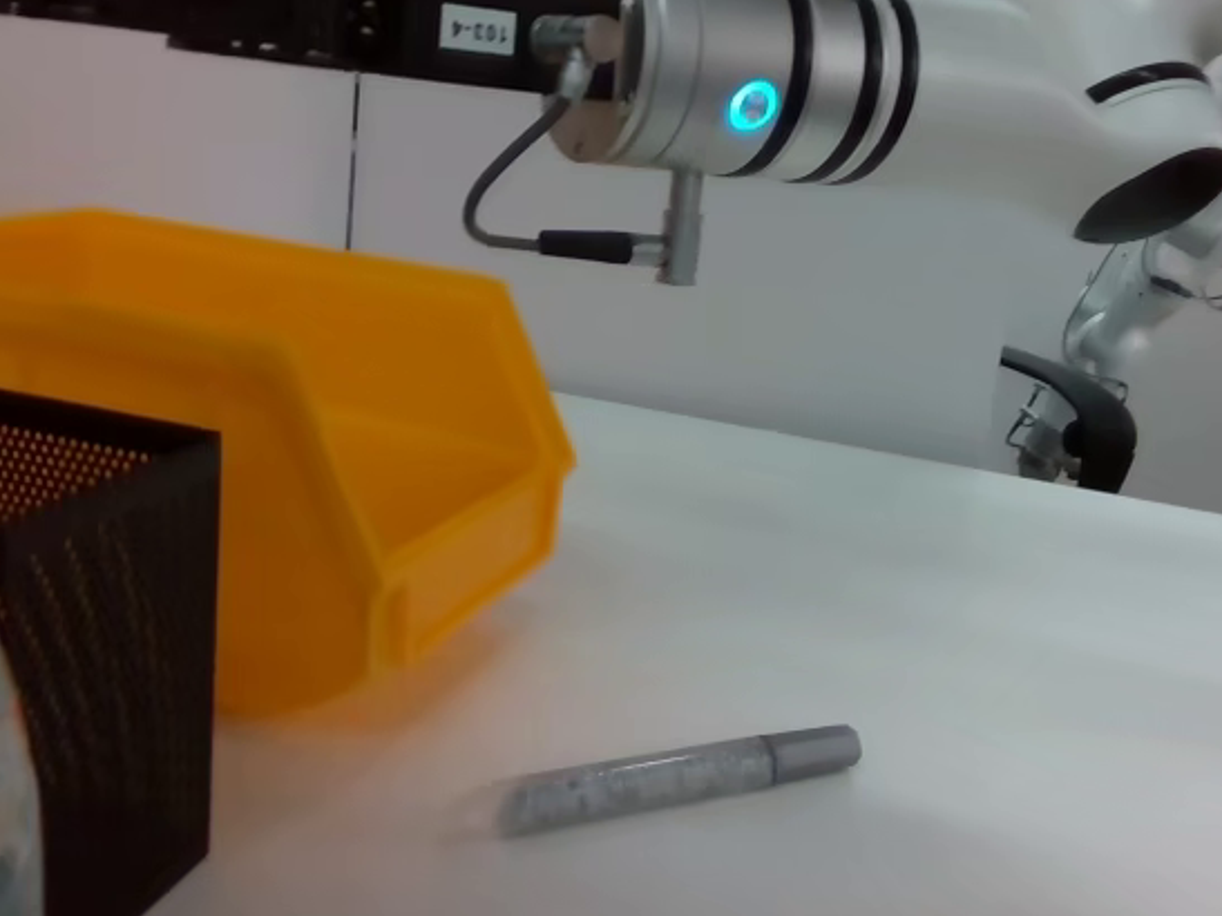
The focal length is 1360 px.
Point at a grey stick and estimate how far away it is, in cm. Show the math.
Location: (675, 780)
Opposite edges: (468, 816), (859, 741)
Size in the image = sqrt((859 - 468)**2 + (816 - 741)**2) = 398 px
Actual size ~ 12.1 cm
Depth = focal length * actual size / size in the image = 1360 * 12.1 / 398 = 41.3 cm
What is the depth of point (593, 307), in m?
0.82
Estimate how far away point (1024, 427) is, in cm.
212.9
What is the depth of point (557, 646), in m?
0.48
